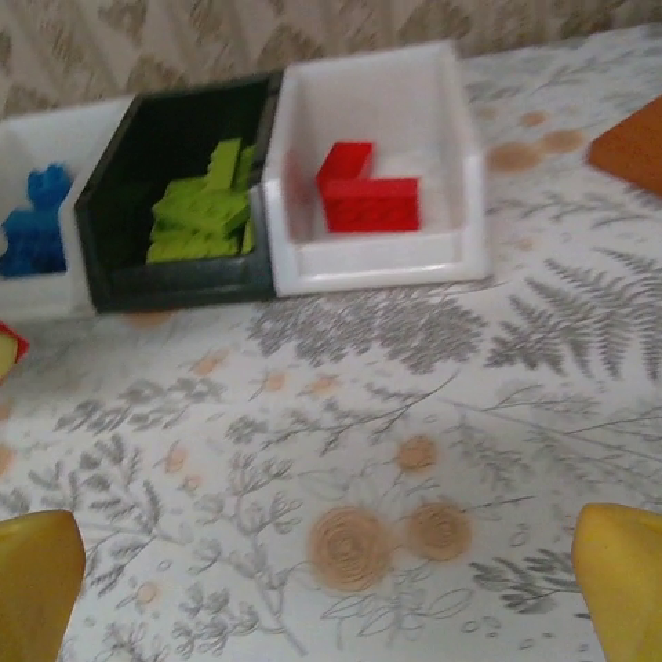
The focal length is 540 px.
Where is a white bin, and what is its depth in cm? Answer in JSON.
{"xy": [397, 99], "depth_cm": 39.7}
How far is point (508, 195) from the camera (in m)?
0.38
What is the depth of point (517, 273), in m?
0.33
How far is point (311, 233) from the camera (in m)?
0.37
